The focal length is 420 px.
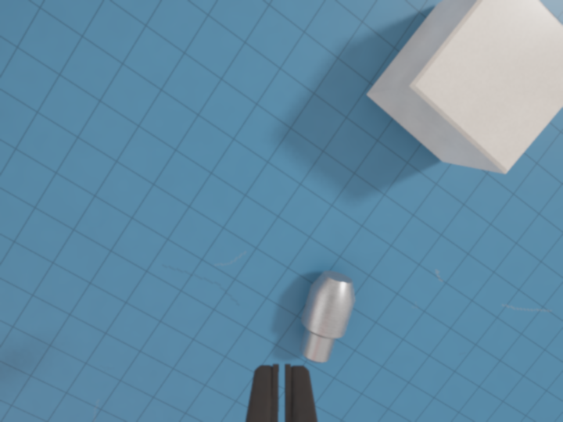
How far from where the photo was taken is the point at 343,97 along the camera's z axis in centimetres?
15.9

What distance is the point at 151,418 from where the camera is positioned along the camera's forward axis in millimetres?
178

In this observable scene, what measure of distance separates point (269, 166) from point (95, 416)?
12.7cm

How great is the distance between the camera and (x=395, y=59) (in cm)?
15.6

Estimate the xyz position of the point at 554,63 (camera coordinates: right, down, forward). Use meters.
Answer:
(0.080, -0.043, 0.123)

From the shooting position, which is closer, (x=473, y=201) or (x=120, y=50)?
(x=120, y=50)

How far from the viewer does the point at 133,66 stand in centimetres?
14.8

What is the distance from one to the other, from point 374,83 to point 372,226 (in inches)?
2.21

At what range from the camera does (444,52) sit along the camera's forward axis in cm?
11.8

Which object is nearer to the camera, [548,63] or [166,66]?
[548,63]

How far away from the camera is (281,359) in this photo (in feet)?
0.588

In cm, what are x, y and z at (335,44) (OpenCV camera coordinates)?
(2.0, -6.2, 15.5)

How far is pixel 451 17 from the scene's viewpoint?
128mm

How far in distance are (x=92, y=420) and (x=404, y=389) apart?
0.135m

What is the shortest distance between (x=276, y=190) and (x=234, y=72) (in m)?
0.046

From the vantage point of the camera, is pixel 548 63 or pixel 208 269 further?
pixel 208 269

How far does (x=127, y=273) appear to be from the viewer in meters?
0.164
